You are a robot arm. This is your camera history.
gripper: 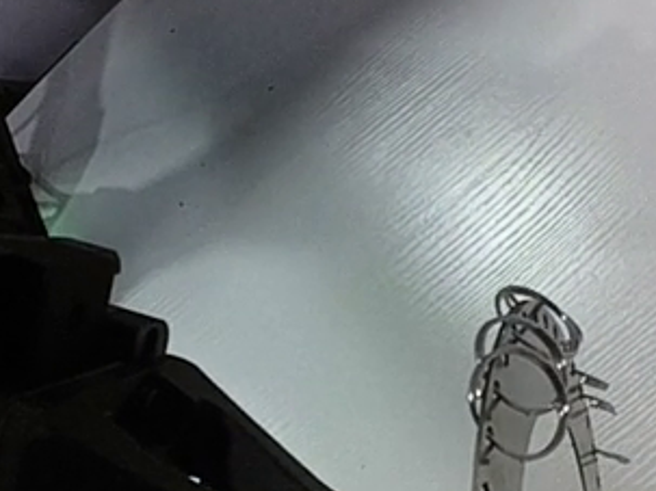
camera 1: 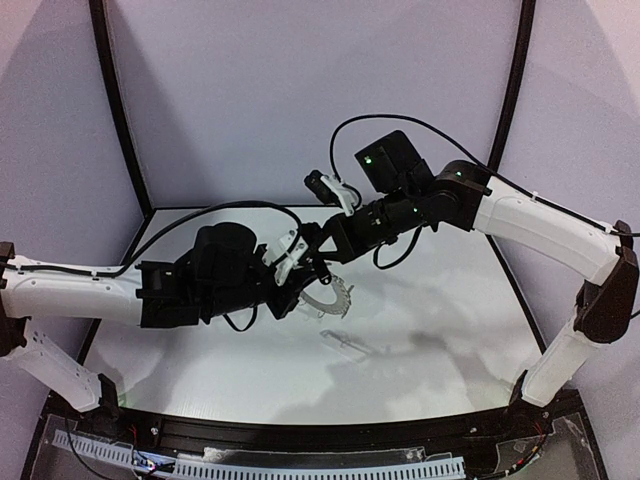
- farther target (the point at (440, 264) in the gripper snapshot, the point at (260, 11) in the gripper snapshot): the point at (260, 11) in the gripper snapshot
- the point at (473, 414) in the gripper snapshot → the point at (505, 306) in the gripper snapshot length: 5.8 cm
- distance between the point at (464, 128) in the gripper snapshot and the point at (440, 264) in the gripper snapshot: 8.3 cm
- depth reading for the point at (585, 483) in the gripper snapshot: 33.0 cm
